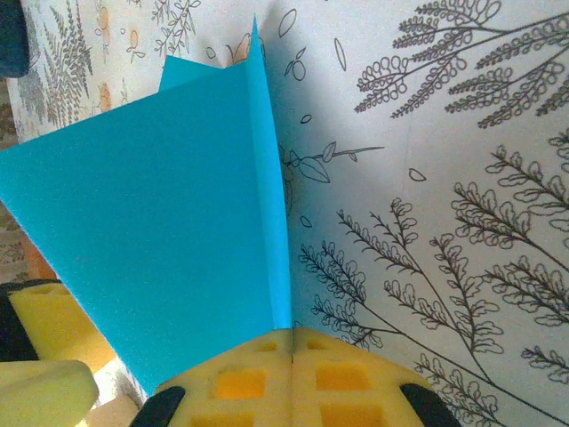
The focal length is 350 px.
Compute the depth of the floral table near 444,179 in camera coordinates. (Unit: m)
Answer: 0.073m.
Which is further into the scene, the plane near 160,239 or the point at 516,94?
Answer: The plane near 160,239.
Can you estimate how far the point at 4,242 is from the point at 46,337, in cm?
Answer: 50.8cm.
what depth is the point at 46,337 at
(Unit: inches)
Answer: 6.4in.
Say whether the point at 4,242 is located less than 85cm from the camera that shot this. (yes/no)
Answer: Yes.
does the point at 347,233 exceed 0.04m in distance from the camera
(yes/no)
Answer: Yes.
